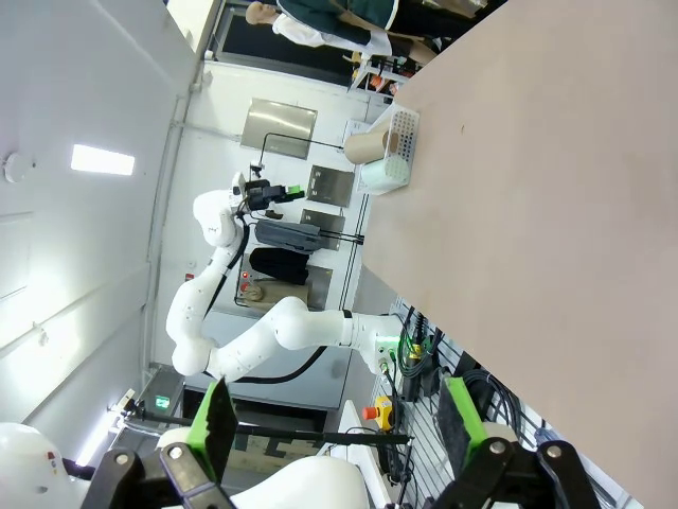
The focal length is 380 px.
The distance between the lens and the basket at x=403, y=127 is 91 centimetres.
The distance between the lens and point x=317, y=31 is 199 centimetres.
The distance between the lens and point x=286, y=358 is 429 centimetres.
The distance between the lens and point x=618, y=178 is 30 centimetres.
